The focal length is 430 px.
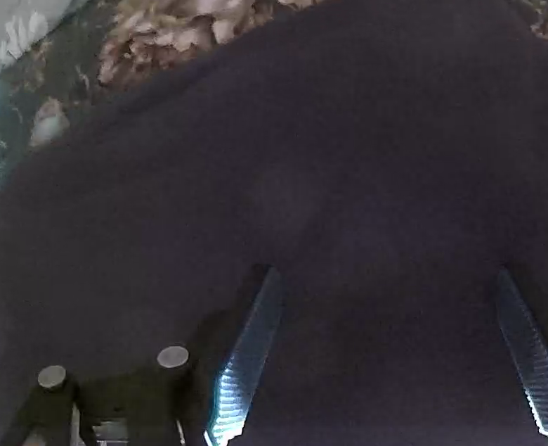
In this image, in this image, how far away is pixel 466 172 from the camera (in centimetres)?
13.2

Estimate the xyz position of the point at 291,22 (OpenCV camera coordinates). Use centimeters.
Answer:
(0.5, -8.4, 17.1)

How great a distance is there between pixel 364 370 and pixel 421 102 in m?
0.09

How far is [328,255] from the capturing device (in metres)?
0.14

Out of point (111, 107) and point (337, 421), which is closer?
point (337, 421)

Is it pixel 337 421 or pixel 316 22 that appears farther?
pixel 316 22

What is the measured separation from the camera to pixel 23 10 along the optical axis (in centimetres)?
49.2

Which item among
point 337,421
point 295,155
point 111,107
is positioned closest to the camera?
point 337,421

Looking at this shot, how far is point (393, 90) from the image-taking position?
147 millimetres

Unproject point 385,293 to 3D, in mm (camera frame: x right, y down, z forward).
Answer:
(34, 22, 130)

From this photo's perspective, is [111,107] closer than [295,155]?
No

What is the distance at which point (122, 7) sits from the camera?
0.47m

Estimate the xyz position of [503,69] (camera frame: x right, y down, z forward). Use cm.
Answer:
(8.5, -5.7, 13.9)

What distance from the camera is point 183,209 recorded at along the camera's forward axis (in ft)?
0.53

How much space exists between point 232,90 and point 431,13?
0.09 m

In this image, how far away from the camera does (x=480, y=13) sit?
0.15 meters

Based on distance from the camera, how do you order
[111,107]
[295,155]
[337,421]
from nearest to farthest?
[337,421]
[295,155]
[111,107]

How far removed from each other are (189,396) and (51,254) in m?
0.14

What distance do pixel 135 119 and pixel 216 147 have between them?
4.7cm

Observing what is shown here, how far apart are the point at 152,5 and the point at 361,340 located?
0.46m

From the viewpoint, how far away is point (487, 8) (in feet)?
0.49

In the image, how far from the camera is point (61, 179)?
7.48 inches

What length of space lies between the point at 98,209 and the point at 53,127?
359 millimetres
